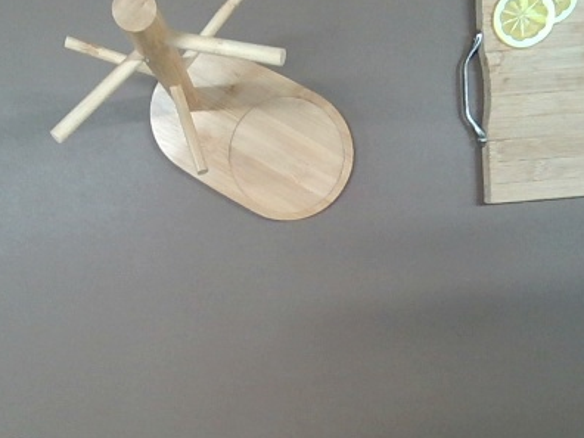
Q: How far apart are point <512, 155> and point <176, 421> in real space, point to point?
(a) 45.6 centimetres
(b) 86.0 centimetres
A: a
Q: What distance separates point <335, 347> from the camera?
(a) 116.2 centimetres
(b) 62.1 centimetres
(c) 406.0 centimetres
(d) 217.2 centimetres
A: b
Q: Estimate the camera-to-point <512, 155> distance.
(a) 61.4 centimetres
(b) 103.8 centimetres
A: a
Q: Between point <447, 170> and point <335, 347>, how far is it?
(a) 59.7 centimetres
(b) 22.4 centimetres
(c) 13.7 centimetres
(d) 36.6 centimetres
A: b
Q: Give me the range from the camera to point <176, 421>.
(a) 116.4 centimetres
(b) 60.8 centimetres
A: b
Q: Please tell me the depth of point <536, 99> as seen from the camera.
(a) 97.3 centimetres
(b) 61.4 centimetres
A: b
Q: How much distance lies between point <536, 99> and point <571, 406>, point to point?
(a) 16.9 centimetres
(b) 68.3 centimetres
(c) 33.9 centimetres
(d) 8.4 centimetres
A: c
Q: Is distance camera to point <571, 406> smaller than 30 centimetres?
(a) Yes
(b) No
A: b
